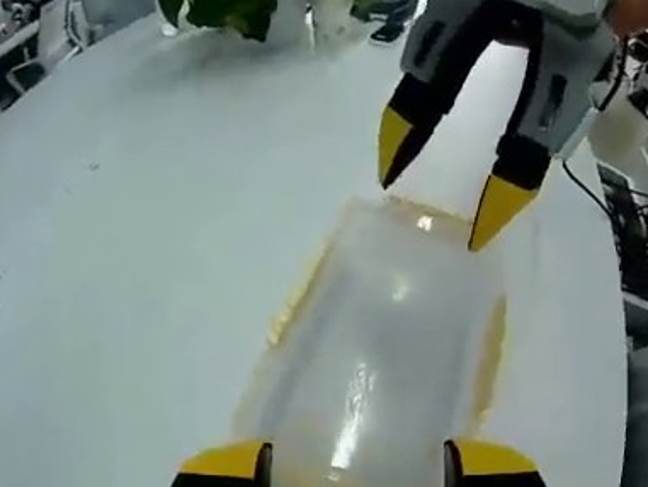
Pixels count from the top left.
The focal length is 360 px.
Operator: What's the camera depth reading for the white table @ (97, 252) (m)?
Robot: ~0.305 meters
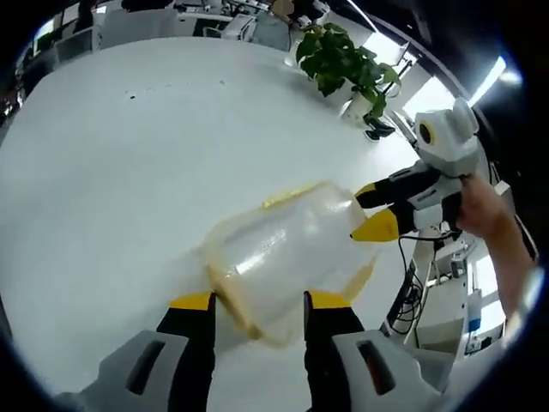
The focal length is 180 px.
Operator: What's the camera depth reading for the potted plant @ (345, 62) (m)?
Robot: ~0.371 meters
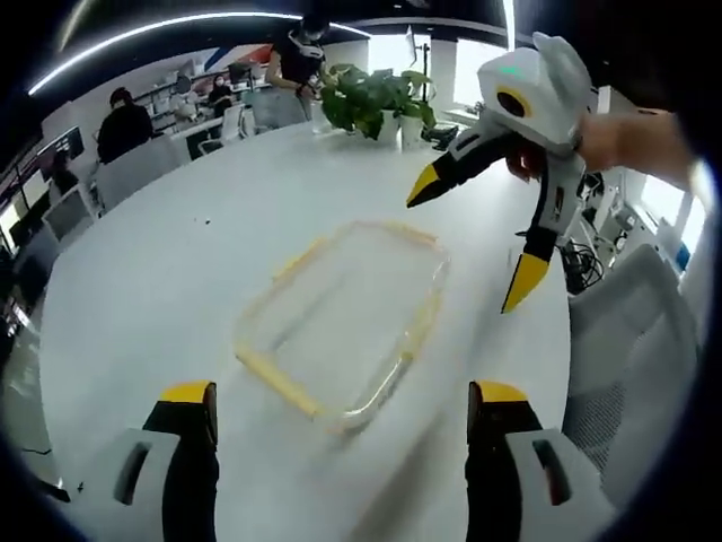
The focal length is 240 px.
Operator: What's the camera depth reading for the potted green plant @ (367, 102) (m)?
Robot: ~0.555 meters
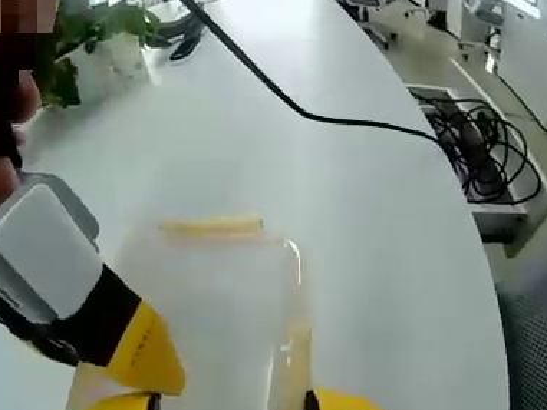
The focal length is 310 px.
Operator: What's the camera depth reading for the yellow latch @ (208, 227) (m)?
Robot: ~0.268 meters
